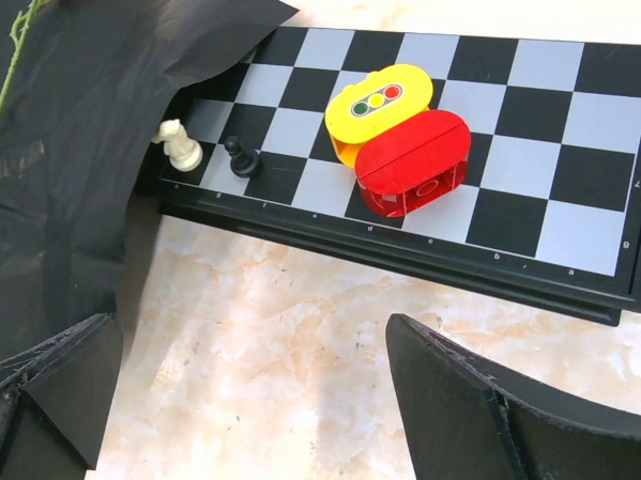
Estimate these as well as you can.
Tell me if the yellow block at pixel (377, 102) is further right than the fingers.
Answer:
Yes
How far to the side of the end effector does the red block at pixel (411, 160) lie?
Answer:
8.5cm right
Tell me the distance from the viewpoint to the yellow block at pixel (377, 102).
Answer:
Approx. 26.8cm
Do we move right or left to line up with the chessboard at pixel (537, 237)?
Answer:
Right
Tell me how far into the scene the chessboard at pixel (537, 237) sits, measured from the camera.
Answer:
Approx. 24.9cm
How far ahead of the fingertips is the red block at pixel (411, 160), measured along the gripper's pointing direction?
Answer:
Approx. 12.2cm
